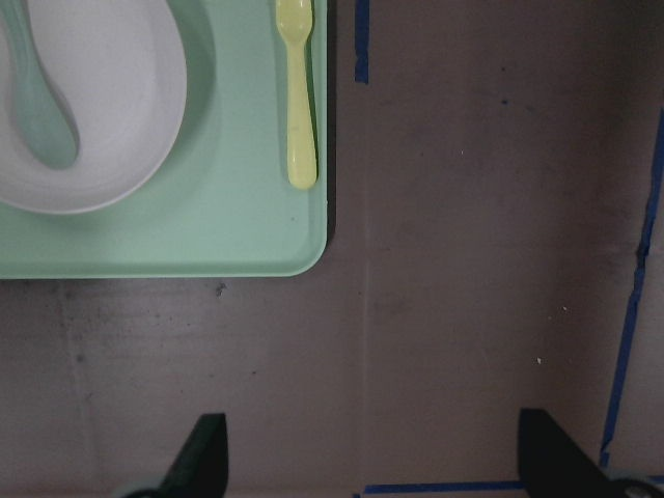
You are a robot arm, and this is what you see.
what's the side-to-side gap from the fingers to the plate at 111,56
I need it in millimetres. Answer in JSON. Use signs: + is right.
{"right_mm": -172}
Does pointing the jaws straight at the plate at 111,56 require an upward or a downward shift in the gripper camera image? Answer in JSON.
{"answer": "up"}
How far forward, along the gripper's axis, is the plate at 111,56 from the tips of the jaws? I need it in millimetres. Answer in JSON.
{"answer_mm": 198}
